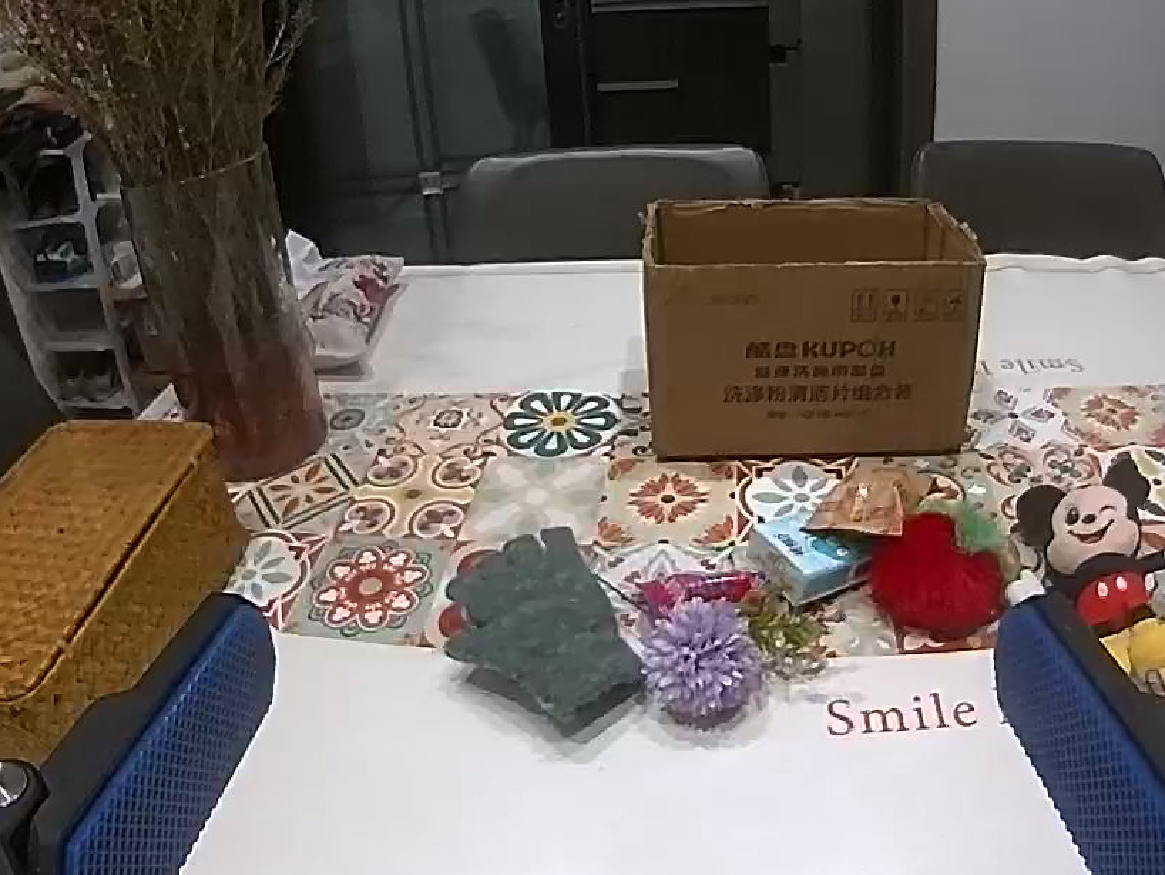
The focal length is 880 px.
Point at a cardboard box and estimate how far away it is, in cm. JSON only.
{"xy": [798, 325], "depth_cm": 57.4}
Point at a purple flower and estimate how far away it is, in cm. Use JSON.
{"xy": [702, 666], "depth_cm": 40.6}
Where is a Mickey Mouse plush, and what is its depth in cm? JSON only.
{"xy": [1083, 537], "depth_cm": 46.2}
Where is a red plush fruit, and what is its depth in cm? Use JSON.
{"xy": [925, 582], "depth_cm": 44.9}
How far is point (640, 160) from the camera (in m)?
1.000
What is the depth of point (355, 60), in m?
1.826
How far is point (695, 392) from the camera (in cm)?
60.4
